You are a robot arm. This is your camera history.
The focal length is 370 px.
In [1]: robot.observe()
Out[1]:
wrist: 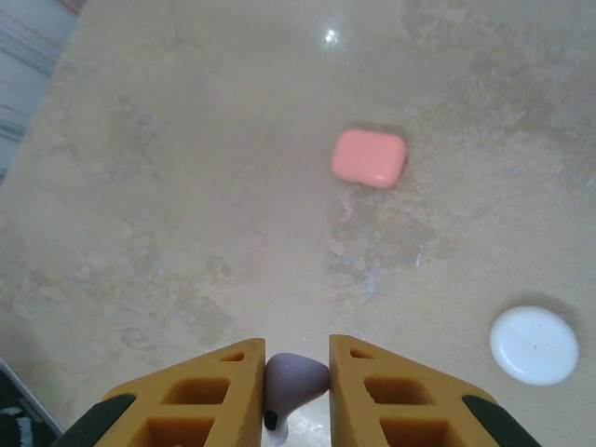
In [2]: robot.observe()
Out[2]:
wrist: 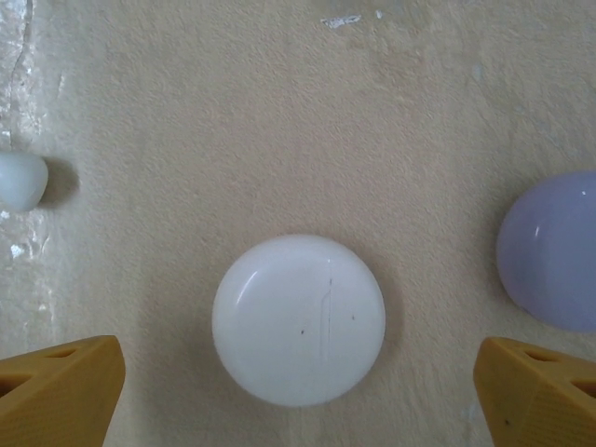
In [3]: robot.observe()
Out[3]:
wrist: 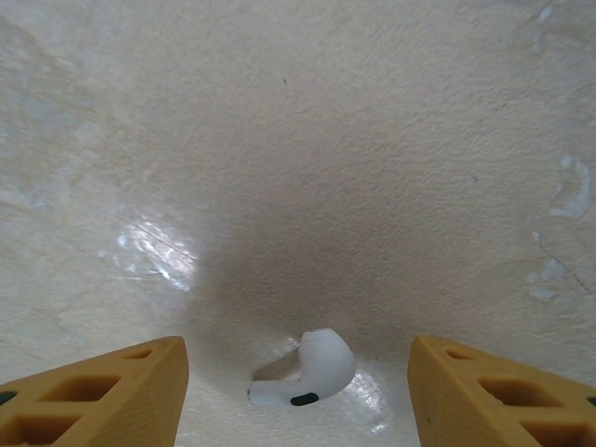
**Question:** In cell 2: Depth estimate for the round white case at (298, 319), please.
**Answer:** 10 centimeters

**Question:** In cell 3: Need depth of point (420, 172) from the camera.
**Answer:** 9 centimeters

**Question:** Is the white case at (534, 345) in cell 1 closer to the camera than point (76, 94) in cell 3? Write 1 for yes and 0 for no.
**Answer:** 0

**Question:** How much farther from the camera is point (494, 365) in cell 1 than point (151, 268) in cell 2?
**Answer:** 14 centimeters

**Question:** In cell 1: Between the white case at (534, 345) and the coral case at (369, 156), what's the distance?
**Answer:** 17 centimeters

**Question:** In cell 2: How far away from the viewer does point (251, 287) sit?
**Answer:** 10 centimeters

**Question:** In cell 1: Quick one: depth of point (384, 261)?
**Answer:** 30 centimeters

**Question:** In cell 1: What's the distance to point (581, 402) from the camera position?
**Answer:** 24 centimeters

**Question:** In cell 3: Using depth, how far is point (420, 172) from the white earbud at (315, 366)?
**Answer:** 6 centimeters

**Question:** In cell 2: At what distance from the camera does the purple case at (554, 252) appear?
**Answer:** 10 centimeters

